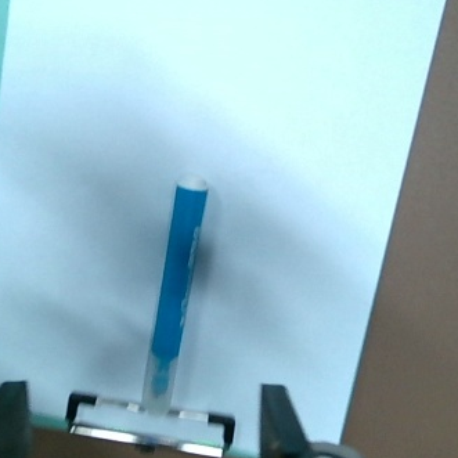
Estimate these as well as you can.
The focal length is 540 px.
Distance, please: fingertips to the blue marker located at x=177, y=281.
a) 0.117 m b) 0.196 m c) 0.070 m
a
